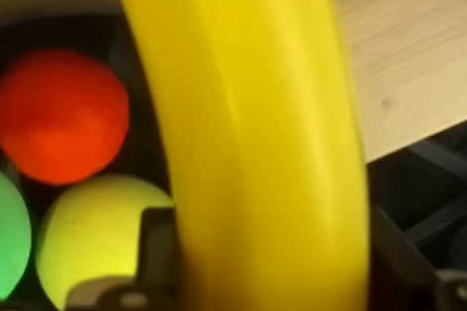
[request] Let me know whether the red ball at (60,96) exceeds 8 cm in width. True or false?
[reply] False.
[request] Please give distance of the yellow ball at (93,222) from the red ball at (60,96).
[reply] 4.3 cm.
